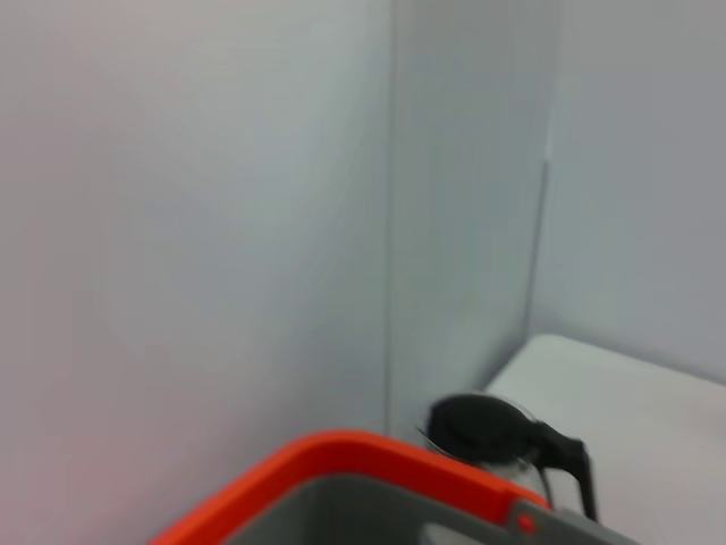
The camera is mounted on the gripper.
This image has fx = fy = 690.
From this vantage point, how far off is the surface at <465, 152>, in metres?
0.594 m
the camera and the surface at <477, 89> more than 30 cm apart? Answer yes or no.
yes
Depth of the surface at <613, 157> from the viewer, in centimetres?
74.8 cm
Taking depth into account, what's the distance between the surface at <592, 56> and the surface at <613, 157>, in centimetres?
10.8 cm
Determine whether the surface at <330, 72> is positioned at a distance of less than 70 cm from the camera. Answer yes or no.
yes
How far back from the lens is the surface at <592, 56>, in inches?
28.5 in
